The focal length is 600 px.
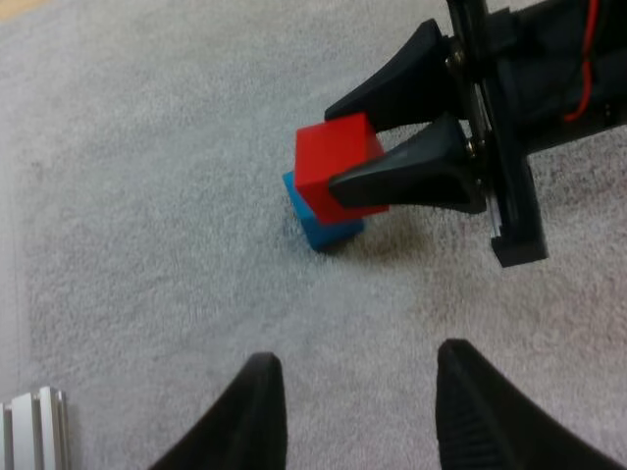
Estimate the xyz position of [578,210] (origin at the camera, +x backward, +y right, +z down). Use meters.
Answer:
(-0.362, 0.161, -0.015)

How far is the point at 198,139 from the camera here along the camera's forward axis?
1.487 ft

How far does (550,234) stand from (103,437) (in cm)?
29.1

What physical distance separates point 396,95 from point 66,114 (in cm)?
30.5

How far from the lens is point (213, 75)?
48.5 centimetres

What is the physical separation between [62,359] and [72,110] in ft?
0.707

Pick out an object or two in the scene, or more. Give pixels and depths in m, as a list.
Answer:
- blue cube [327,233]: 0.374 m
- red cube [334,162]: 0.312 m

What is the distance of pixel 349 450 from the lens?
0.321 m

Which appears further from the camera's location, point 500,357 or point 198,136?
point 198,136

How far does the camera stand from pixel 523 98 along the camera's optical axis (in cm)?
24.9

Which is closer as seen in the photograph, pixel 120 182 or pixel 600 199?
pixel 600 199

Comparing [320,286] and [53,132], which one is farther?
[53,132]

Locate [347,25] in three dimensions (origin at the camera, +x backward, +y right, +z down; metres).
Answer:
(-0.482, 0.028, -0.168)

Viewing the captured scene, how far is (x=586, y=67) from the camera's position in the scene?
242mm

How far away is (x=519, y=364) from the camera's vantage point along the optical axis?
1.064 ft

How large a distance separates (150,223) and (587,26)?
0.980 ft

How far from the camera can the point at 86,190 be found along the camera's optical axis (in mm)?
450

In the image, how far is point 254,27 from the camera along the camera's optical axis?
1.649 feet
